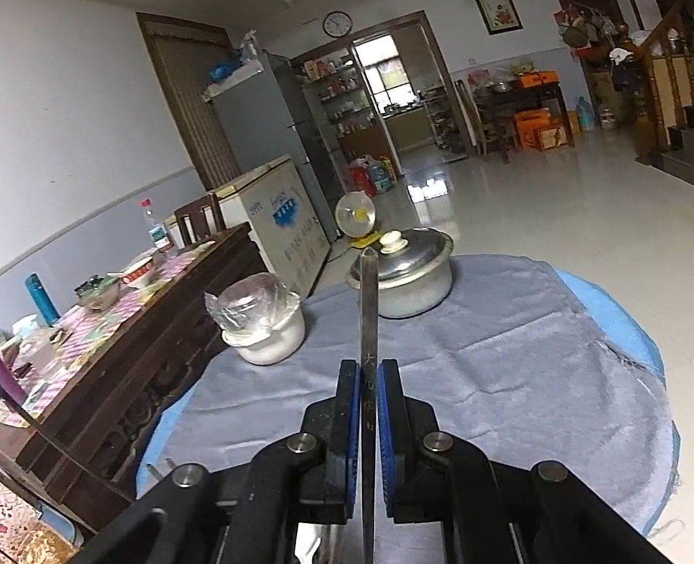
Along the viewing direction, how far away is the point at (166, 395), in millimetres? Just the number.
730
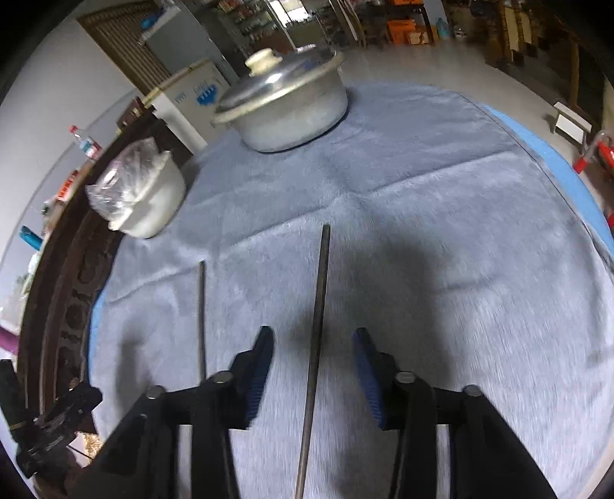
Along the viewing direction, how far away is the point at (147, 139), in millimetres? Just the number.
318
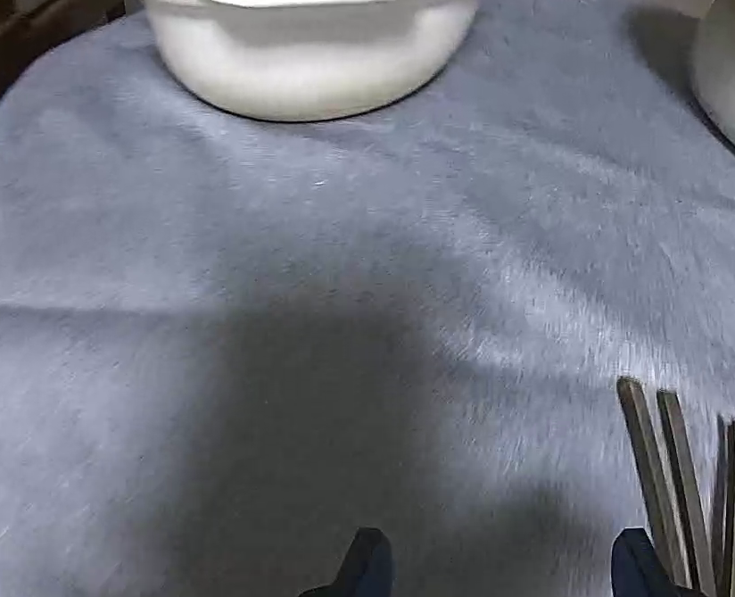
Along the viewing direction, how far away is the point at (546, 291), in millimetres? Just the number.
207
